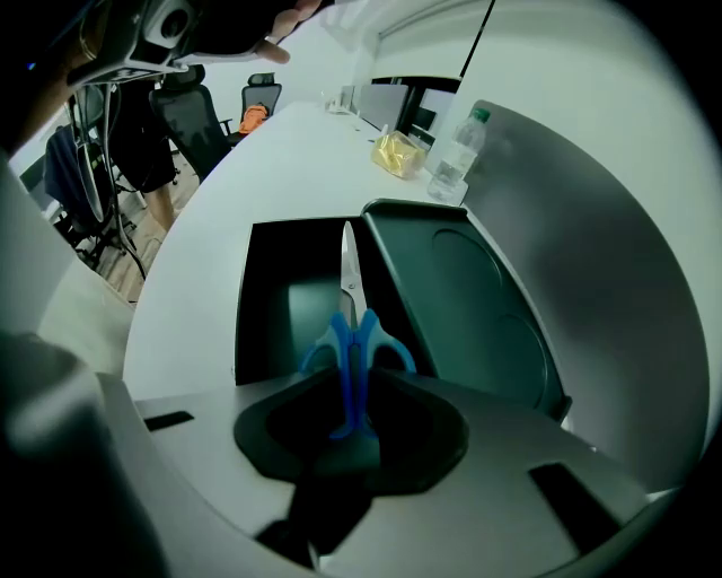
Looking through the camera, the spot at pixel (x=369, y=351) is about 0.095 m away.
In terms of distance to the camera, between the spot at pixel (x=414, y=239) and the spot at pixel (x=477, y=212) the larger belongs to the spot at pixel (x=477, y=212).
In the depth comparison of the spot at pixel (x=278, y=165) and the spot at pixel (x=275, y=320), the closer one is the spot at pixel (x=275, y=320).
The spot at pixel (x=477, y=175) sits 0.309 m from the camera.
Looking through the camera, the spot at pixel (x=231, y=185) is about 0.251 m away.
